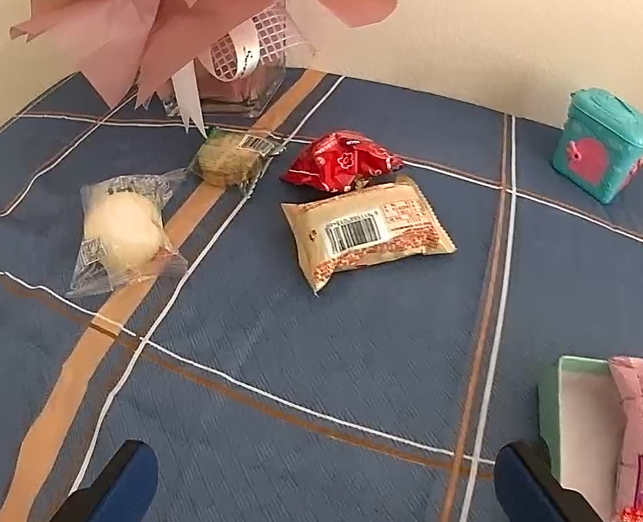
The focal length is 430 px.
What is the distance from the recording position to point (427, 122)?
405 millimetres

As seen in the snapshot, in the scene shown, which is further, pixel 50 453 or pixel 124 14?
pixel 124 14

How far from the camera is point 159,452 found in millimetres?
193

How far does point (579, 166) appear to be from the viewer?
1.124 feet

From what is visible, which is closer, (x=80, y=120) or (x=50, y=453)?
(x=50, y=453)

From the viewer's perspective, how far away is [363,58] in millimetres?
459

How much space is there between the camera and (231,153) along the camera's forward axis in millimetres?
327

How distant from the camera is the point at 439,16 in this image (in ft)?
1.296

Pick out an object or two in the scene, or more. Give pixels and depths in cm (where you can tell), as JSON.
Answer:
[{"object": "teal box", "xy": [601, 142], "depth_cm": 30.9}, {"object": "tray", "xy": [550, 404], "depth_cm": 19.3}, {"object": "beige barcode packet", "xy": [366, 231], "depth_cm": 25.4}, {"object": "glass vase", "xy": [238, 91]}, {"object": "red packet", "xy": [342, 162], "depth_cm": 30.0}, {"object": "greenish cake", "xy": [228, 159], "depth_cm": 32.3}]

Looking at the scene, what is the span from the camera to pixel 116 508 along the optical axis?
2.82 inches

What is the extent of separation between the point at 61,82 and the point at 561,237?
2.284 ft

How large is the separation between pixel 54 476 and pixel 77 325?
0.100 m

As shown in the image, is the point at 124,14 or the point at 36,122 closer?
the point at 124,14

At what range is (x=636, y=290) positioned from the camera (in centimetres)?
26.8

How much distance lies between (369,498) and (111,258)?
20.6cm

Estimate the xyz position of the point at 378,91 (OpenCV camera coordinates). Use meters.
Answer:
(0.063, -0.193, 0.451)

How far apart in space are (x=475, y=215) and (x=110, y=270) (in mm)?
262

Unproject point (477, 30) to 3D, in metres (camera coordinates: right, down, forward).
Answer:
(0.164, -0.256, 0.390)
